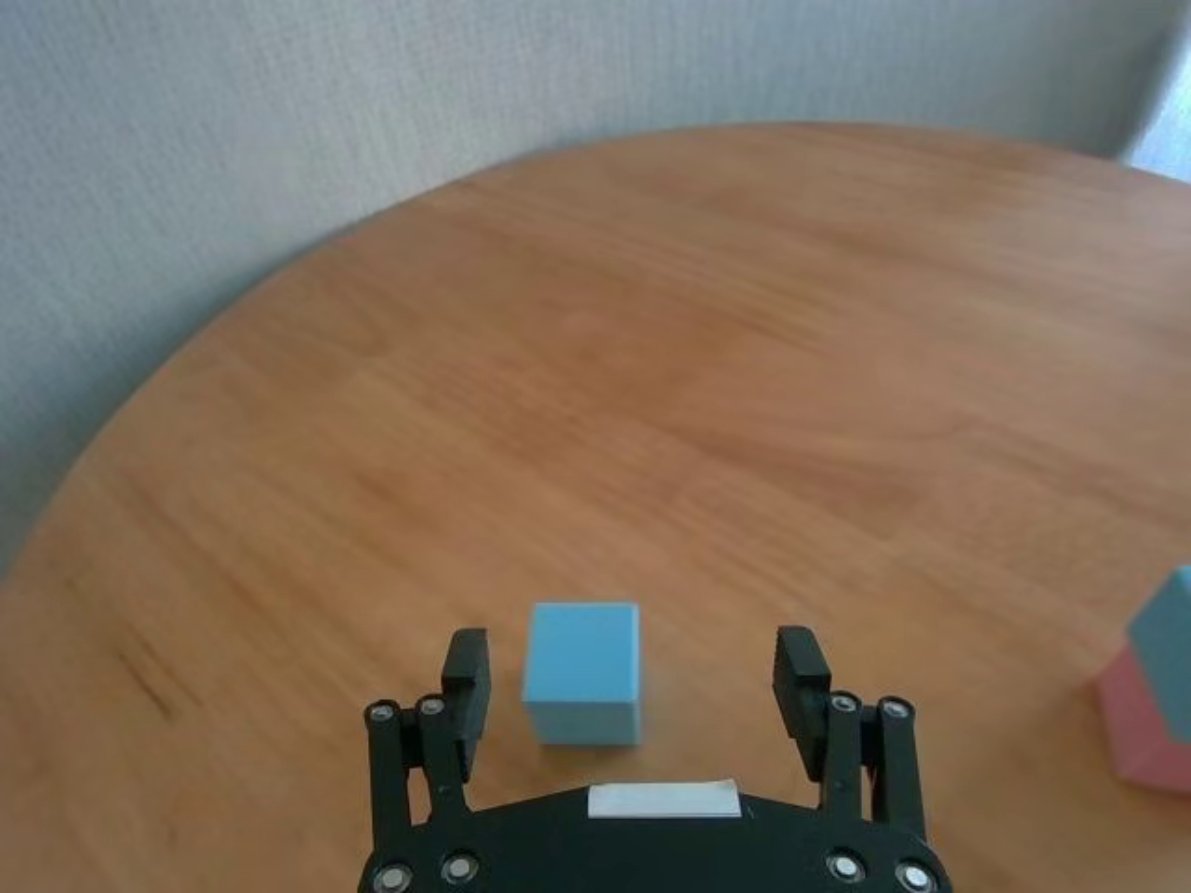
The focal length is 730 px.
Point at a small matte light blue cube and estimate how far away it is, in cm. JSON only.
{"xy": [581, 693], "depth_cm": 19.3}
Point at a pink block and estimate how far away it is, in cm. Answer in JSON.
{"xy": [1156, 761], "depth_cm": 17.9}
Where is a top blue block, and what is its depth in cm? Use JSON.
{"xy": [1160, 631], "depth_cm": 17.5}
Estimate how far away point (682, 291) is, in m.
0.360
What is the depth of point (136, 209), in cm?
37.4
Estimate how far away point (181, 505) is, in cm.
29.8
